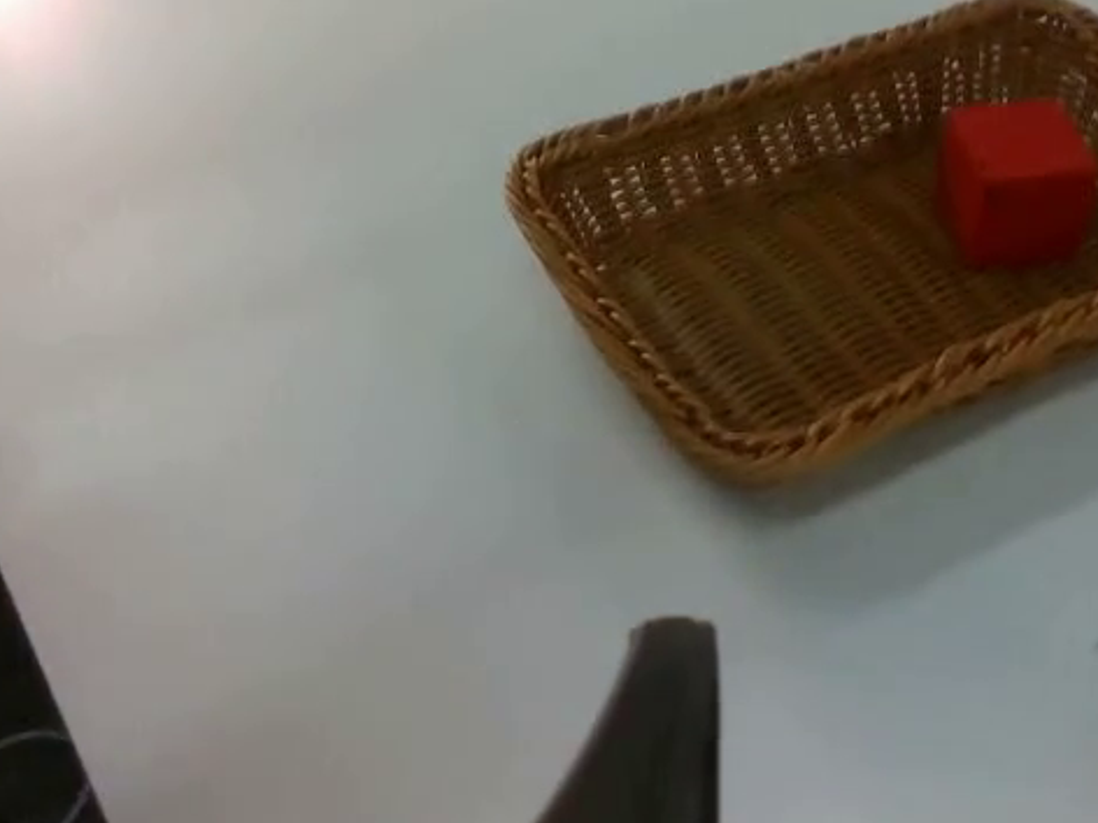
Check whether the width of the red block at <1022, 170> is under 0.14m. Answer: Yes.
